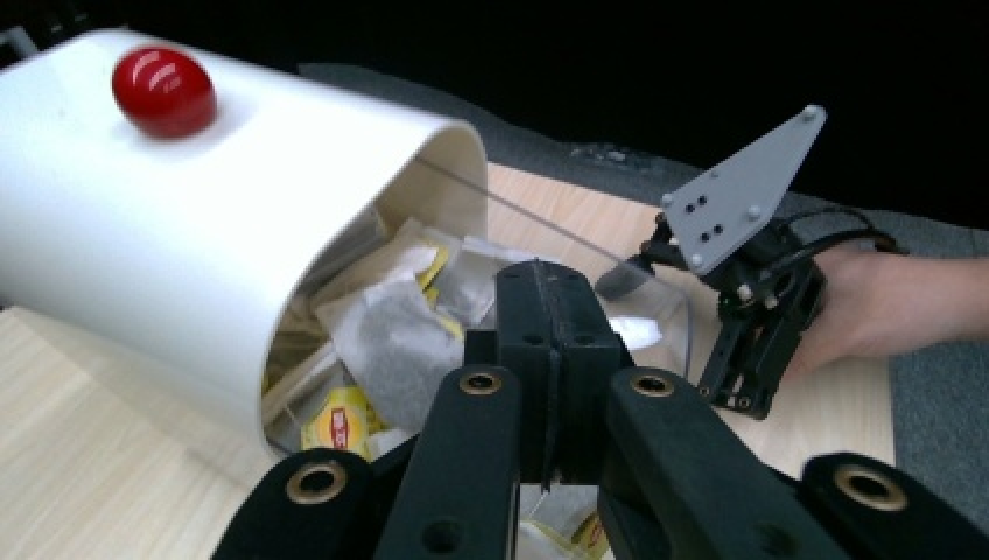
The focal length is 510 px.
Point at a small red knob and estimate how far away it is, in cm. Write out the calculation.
Location: (162, 87)
Opposite edges: (164, 47), (164, 136)
Size in the image = 136 - 47 = 89 px
Real size ~ 2.5 cm
Distance = focal length * real size / size in the image = 510 * 2.5 / 89 = 14.3 cm
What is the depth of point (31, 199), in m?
0.146
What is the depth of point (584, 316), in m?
0.094
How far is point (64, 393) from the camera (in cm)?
33.6
